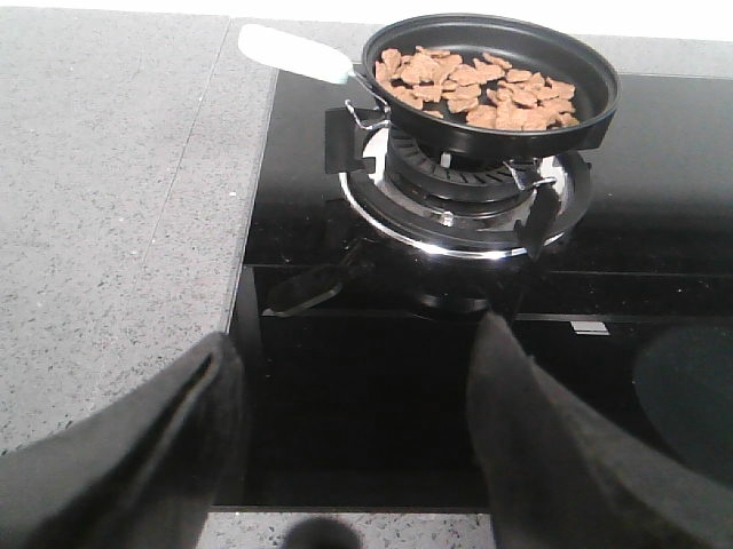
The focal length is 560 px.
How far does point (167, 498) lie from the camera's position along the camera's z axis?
0.271ft

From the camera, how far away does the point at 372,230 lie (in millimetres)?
380

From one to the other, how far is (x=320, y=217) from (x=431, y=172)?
0.270 ft

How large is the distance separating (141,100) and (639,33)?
542mm

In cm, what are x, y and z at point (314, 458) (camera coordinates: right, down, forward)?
(-2.5, 9.9, 26.7)

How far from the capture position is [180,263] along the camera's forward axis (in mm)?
352

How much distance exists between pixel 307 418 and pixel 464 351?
0.094 meters

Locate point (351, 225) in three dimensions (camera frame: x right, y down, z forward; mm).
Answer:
(-11, -16, 383)

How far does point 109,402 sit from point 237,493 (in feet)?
0.276

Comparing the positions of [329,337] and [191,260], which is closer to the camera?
[329,337]

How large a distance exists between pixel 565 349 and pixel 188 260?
233 mm

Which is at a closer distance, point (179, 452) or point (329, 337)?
point (179, 452)

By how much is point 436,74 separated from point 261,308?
0.653ft

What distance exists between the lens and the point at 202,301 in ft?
1.088

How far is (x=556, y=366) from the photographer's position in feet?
1.015

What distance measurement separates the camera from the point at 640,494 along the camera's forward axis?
0.066 m

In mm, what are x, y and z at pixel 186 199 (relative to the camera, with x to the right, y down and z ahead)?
(-128, -35, 397)

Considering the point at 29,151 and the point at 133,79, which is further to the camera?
the point at 133,79

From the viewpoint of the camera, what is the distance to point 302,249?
1.196 feet

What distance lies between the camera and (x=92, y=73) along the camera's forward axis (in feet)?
1.686

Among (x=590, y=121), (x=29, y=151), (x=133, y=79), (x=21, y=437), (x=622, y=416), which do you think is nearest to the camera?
(x=21, y=437)

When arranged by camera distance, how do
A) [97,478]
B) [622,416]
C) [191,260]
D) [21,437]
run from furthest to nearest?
[191,260], [622,416], [21,437], [97,478]

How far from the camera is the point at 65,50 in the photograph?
541mm
